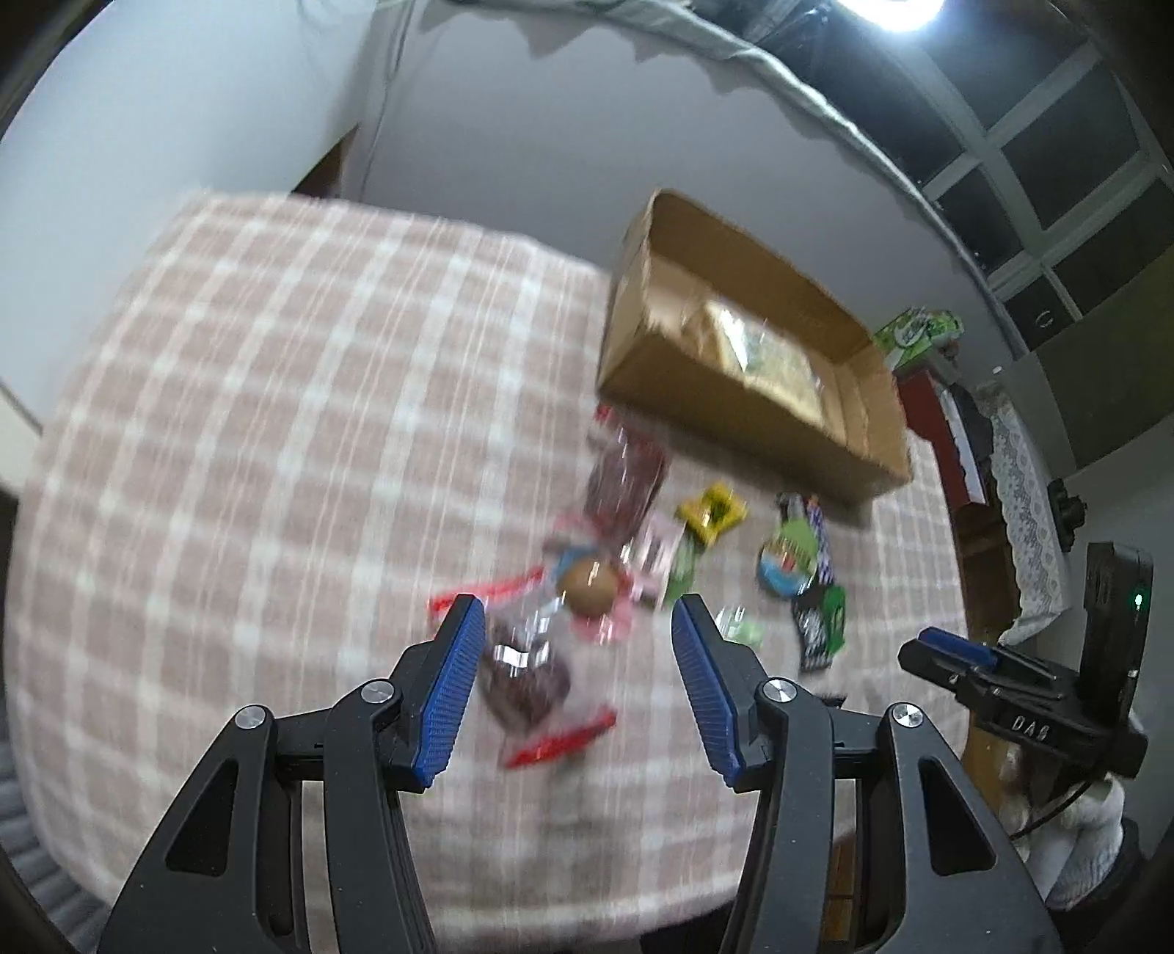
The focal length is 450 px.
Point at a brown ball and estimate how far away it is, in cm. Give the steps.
Pixel: (588, 588)
Endpoints: (569, 608), (611, 566)
Apparent size = sqrt((611 - 569)**2 + (608 - 566)**2) = 59 px
Actual size ~ 2.8 cm
Distance from the camera = focal length * actual size / apparent size = 450 * 2.8 / 59 = 21.4 cm
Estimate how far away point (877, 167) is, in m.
0.477
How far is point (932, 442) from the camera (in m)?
0.735
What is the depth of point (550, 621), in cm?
19.6
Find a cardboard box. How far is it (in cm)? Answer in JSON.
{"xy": [682, 256], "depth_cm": 32.6}
